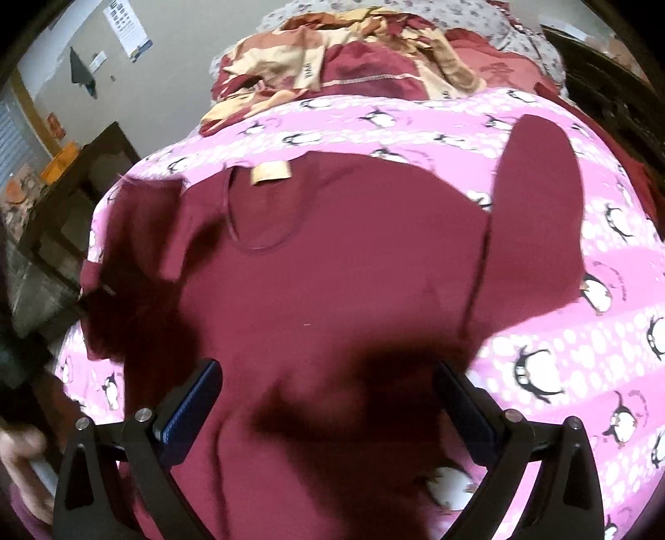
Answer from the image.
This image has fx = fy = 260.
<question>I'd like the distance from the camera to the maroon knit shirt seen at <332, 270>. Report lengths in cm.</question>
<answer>21.0 centimetres</answer>
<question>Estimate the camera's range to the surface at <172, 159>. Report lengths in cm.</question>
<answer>32.6 centimetres</answer>
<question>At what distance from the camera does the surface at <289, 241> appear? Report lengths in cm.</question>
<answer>23.0 centimetres</answer>
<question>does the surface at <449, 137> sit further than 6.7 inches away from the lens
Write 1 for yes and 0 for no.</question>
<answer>1</answer>
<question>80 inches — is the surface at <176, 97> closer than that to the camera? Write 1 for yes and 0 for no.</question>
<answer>1</answer>
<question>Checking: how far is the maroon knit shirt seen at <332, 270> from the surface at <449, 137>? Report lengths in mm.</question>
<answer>247 millimetres</answer>
